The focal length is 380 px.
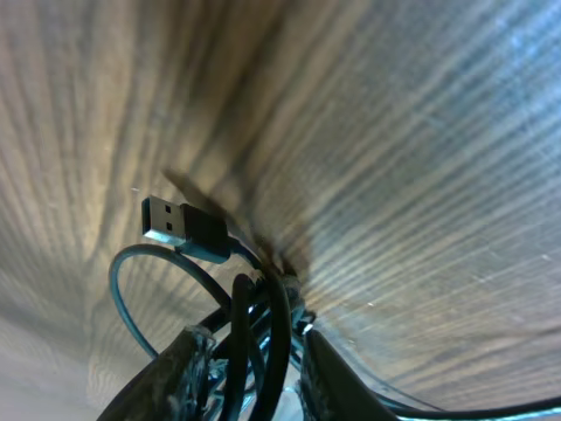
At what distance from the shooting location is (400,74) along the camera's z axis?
0.076 m

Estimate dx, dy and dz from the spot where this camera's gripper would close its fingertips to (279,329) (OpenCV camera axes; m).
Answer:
(0.005, 0.001, 0.018)

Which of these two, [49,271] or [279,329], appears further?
[49,271]

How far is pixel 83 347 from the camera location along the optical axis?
1.101ft

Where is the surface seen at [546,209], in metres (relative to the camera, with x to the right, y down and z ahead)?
(0.065, 0.000, 0.096)

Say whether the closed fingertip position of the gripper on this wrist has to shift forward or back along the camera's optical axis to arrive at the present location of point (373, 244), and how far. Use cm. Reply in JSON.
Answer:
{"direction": "forward", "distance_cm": 2.7}

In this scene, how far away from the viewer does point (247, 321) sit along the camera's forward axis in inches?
4.29

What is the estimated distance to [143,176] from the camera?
119 mm

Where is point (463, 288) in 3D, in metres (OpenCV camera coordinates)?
(0.061, 0.026, 0.130)

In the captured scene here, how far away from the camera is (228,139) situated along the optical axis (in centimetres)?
9.9

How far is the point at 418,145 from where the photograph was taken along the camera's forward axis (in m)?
0.089

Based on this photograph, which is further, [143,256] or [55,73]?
[143,256]

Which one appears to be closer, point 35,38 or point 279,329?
point 35,38

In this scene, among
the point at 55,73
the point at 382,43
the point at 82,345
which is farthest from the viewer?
the point at 82,345

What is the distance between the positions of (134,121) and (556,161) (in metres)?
0.102

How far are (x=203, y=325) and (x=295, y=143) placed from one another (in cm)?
7.9

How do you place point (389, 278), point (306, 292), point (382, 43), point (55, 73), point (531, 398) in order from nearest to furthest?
point (382, 43), point (55, 73), point (389, 278), point (306, 292), point (531, 398)

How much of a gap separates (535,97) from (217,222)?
0.294 feet

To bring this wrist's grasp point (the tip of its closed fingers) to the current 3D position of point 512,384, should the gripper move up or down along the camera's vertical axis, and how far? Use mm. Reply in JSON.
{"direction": "down", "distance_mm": 47}

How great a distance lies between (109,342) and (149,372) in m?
0.263

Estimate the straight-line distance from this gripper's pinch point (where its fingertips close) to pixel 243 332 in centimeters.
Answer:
1.1

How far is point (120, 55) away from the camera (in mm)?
85

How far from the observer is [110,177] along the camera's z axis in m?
0.122

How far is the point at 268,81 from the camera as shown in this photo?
0.083 metres

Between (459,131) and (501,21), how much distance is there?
0.024 meters

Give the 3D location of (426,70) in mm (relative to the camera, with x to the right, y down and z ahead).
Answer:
(28, -27, 74)
